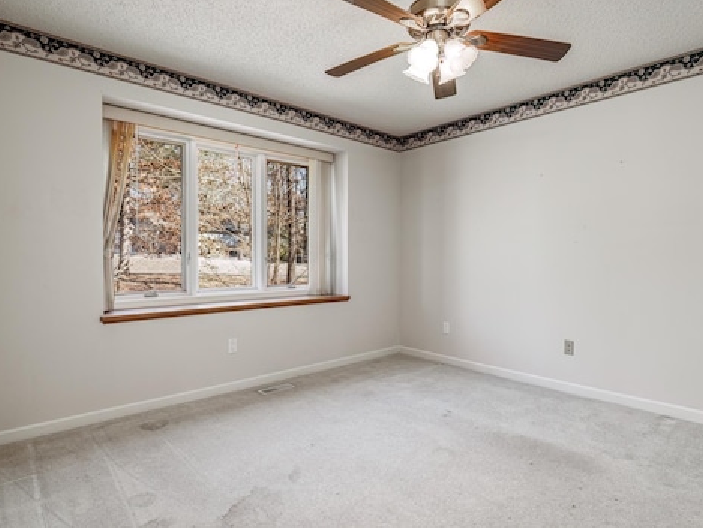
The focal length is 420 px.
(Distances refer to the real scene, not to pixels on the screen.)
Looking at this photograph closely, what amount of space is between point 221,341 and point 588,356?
291 cm

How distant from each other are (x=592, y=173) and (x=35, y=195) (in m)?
3.81

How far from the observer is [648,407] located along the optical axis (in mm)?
2808

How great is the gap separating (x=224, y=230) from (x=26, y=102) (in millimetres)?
1492

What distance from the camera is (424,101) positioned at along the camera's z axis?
3512mm

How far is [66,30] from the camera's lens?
2.63 meters

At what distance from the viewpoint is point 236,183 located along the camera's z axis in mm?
3762

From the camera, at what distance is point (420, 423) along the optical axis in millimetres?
2738

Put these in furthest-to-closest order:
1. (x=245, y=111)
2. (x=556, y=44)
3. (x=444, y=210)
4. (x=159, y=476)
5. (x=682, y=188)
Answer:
(x=444, y=210) > (x=245, y=111) > (x=682, y=188) > (x=159, y=476) > (x=556, y=44)

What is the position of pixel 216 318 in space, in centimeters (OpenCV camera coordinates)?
(-104, 43, 340)

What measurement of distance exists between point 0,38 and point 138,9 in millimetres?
888

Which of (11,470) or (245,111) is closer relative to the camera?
(11,470)

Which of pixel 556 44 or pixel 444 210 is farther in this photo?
pixel 444 210

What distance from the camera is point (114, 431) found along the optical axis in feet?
9.02

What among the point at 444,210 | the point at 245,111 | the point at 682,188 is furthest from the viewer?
the point at 444,210

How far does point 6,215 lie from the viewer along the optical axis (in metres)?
2.61

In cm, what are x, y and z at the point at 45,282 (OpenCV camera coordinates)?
(-184, 11, 273)

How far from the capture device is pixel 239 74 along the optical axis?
3.14 m

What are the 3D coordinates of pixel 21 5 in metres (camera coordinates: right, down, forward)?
(-1.74, -1.37, 2.39)

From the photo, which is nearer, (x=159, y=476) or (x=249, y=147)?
(x=159, y=476)

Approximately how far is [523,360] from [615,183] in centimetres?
164

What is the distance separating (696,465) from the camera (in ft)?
6.78

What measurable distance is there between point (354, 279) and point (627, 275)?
2.44 metres
